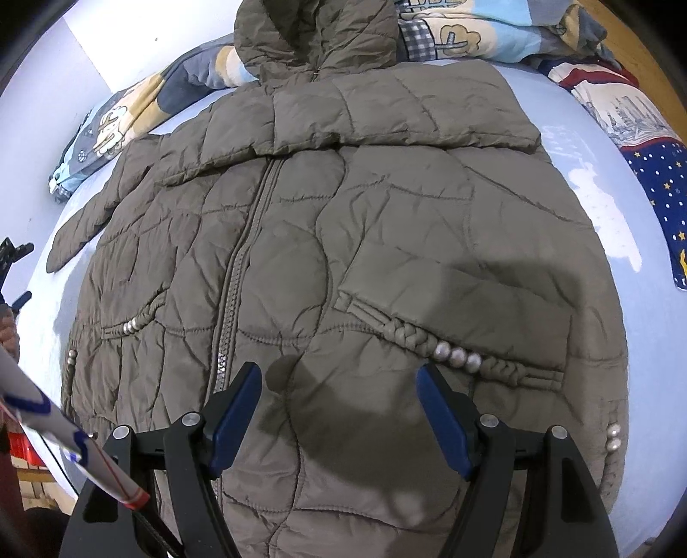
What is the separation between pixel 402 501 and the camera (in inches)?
3.69

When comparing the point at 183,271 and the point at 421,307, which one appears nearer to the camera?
the point at 421,307

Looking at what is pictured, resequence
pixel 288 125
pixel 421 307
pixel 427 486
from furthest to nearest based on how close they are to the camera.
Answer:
pixel 288 125, pixel 421 307, pixel 427 486

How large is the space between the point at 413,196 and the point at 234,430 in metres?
0.17

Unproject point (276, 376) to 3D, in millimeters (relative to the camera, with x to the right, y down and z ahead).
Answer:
(-32, 42, 130)

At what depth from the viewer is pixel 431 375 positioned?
0.324 ft

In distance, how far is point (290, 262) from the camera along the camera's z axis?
0.507 ft

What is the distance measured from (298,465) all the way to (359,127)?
238mm

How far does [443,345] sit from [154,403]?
18.2 centimetres

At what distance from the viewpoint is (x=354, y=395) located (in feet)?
0.39

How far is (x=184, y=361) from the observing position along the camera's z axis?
140 millimetres

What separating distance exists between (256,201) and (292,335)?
4.32 inches

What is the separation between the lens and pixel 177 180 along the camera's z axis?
0.21 m

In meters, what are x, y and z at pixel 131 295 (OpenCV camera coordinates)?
(-0.186, 0.000, 0.184)

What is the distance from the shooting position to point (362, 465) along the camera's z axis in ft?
0.34

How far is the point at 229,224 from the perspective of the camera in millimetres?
177

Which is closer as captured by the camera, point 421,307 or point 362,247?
point 421,307

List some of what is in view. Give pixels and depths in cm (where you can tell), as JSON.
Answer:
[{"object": "light blue bed", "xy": [644, 344]}, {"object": "olive quilted hooded jacket", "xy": [387, 241], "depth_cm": 15.2}, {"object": "navy starred cloth", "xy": [657, 180]}]
